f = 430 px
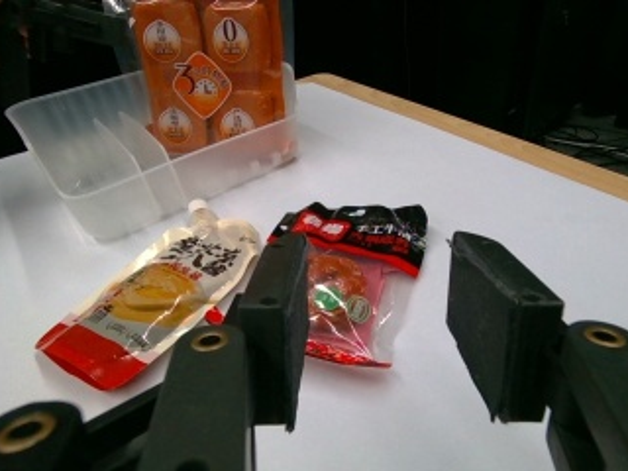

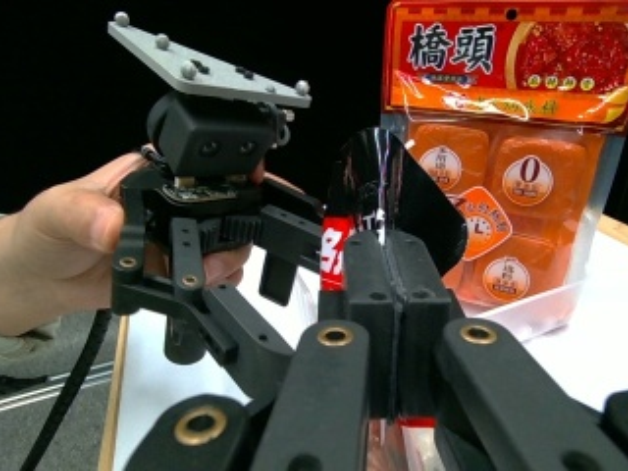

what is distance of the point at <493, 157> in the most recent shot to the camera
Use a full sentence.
In camera coordinates, the point at <493, 157> in the most recent shot has a depth of 31.8 cm.
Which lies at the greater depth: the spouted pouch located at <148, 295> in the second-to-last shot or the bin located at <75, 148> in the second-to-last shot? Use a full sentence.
Measured from the camera, the farther of the spouted pouch located at <148, 295> in the second-to-last shot and the bin located at <75, 148> in the second-to-last shot is the bin.
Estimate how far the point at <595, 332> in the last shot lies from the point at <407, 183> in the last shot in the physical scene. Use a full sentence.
Measured in 3D, the distance from the point at <407, 183> in the last shot to the point at <595, 332> in the last shot is 27.9 cm.
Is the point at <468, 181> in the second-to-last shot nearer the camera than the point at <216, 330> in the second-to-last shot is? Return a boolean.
false
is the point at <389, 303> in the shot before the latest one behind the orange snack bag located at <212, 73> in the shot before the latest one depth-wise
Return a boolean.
false
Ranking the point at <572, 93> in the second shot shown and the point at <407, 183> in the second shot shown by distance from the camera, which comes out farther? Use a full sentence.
Of the point at <572, 93> in the second shot shown and the point at <407, 183> in the second shot shown, the more remote from the camera is the point at <572, 93> in the second shot shown.
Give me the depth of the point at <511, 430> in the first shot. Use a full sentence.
The depth of the point at <511, 430> in the first shot is 20.1 cm.
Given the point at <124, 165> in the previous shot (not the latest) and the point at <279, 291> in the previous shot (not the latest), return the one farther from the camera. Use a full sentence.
Of the point at <124, 165> in the previous shot (not the latest) and the point at <279, 291> in the previous shot (not the latest), the one sitting further away is the point at <124, 165> in the previous shot (not the latest).
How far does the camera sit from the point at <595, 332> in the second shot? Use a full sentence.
The range from the camera to the point at <595, 332> in the second shot is 32.7 cm.
